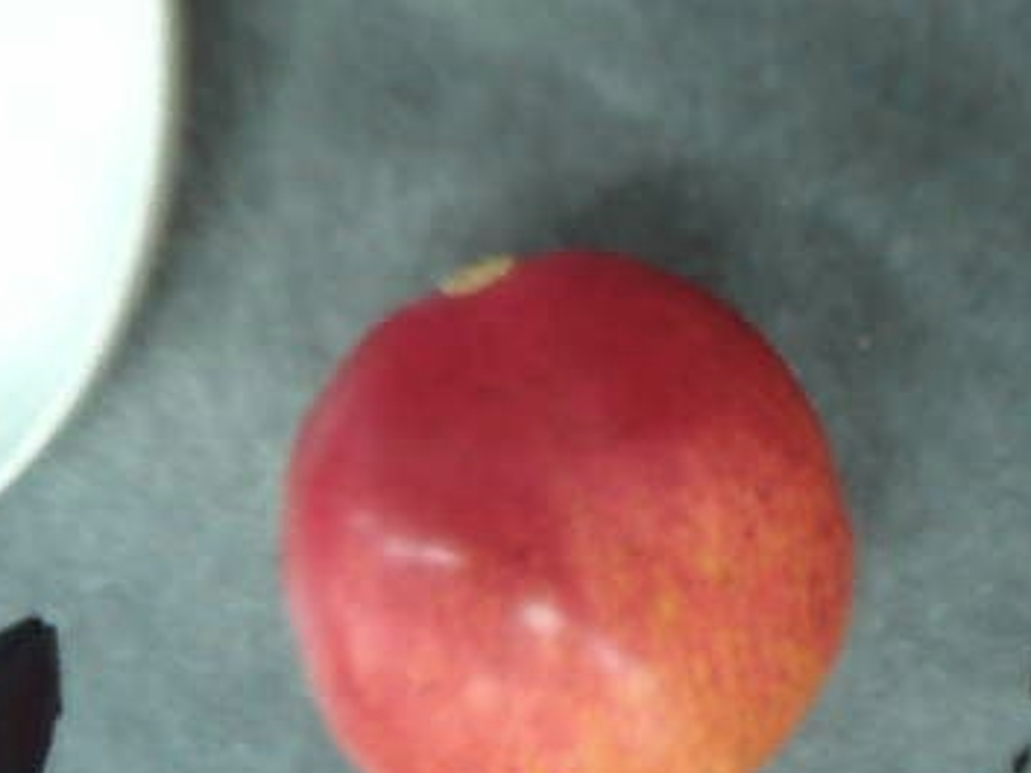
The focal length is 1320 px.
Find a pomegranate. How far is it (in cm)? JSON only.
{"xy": [566, 528], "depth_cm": 15.1}
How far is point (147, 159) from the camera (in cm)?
22.2
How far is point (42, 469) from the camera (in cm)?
26.4
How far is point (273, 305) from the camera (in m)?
0.242
